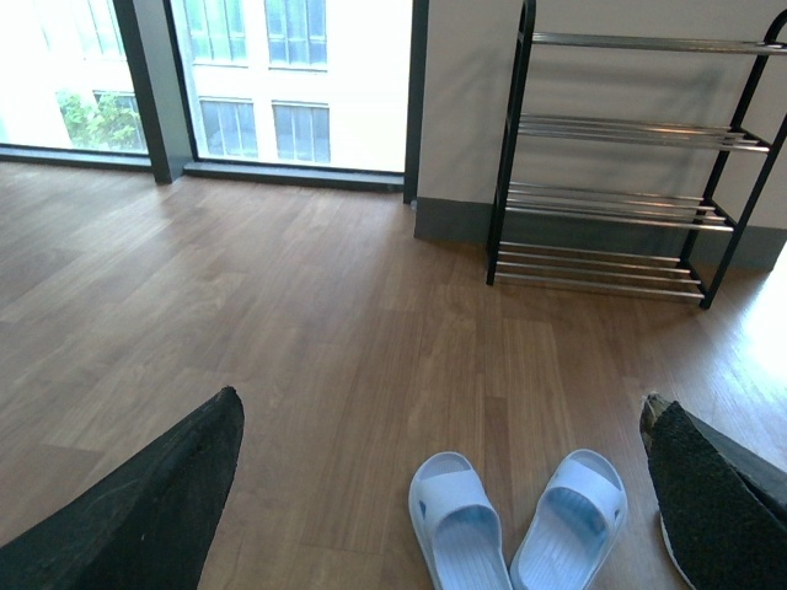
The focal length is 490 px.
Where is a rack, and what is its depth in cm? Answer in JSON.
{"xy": [520, 261], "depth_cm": 123.2}
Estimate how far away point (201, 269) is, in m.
1.192
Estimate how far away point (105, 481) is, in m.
0.071
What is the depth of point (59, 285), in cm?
112.2
